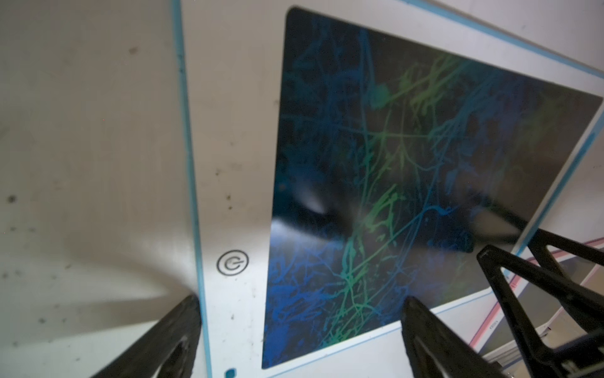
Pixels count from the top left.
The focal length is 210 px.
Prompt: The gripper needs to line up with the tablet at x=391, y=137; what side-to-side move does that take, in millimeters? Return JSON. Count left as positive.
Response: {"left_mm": -41}

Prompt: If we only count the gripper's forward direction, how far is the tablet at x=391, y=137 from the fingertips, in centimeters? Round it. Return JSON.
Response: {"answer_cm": 3}

